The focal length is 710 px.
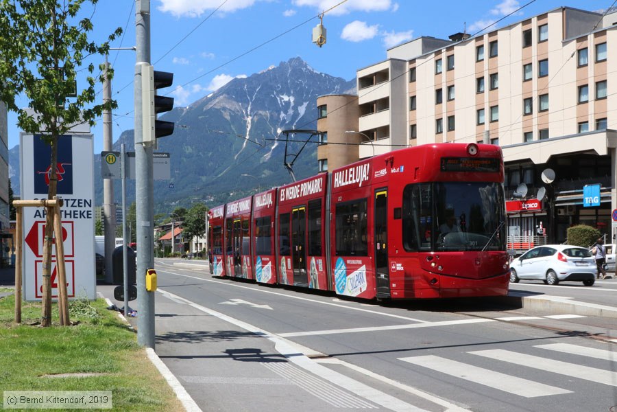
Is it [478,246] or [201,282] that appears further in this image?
[201,282]

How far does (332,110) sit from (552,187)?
81.2 ft

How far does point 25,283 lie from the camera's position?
1495 cm

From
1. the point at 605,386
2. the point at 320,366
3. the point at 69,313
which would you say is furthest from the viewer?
the point at 69,313

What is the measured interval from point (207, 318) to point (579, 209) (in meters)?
38.0

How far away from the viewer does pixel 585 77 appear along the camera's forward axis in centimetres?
4741

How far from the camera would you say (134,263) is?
41.9 feet

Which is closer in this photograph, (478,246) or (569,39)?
(478,246)

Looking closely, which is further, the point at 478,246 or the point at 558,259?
the point at 558,259

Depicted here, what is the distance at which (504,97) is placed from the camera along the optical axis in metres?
53.7

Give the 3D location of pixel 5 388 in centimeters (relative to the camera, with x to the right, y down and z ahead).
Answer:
(-279, 169, 657)

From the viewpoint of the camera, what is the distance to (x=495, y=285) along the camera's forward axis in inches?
600

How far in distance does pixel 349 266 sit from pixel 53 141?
867 cm

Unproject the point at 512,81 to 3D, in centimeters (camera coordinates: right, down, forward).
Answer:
(1519, -927, 5300)

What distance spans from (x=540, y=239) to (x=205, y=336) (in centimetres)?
4132

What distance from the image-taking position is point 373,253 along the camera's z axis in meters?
16.8

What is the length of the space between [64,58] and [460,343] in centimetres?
795

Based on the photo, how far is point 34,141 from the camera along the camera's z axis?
15.2 metres

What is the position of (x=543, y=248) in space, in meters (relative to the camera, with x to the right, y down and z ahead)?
(8.89, 1.62, 26.88)

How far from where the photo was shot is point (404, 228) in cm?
1541

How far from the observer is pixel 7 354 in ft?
28.3

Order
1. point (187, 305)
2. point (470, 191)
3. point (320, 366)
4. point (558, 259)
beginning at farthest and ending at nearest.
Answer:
point (558, 259) → point (187, 305) → point (470, 191) → point (320, 366)

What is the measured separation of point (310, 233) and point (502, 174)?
705 cm
